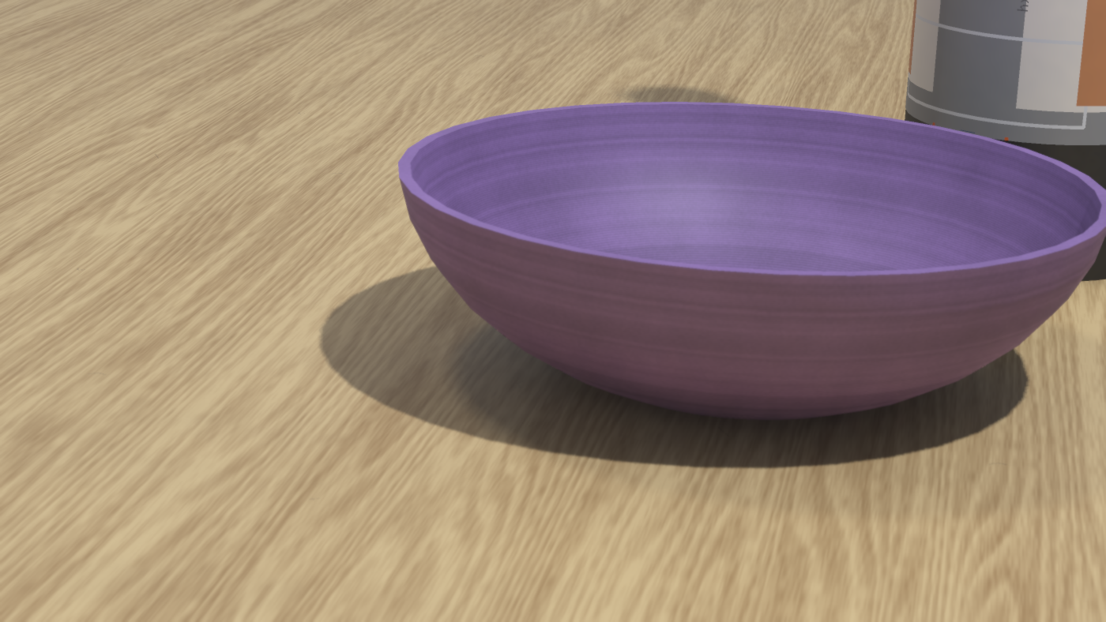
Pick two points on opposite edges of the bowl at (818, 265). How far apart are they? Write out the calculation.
Real size ≈ 15.1 cm
Edge pixels: (422, 242), (1080, 281)
Apparent size = √((1080 − 422)² + (281 − 242)²) = 659 px
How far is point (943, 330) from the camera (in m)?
0.52
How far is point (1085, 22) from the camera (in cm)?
66.2
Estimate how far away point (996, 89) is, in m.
0.67
